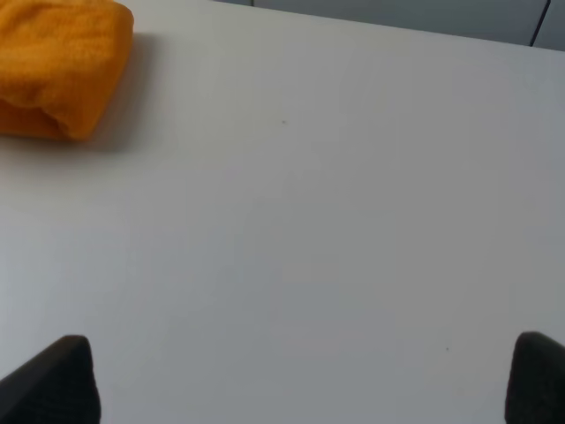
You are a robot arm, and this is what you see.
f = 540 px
<question>Please tell me the depth of point (291,222) as seen from the camera. (in cm) Digits only.</question>
<answer>43.6</answer>
<question>depth of point (283,227)
(in cm) Digits only.</question>
<answer>43.2</answer>
<question>Let me know how far beyond point (240,401) point (302,288) sits along the viewing direction. (in cm) Digits only.</question>
<answer>5.5</answer>
<question>Tell me if point (342,393) is beyond 18 cm from the camera. Return a boolean.</question>
<answer>true</answer>
<question>What's the depth of point (210,252) in this frame (cm)? Digits only.</question>
<answer>41.6</answer>
<question>Point (95,276): less than 70 cm from camera? Return a boolean.</question>
<answer>true</answer>
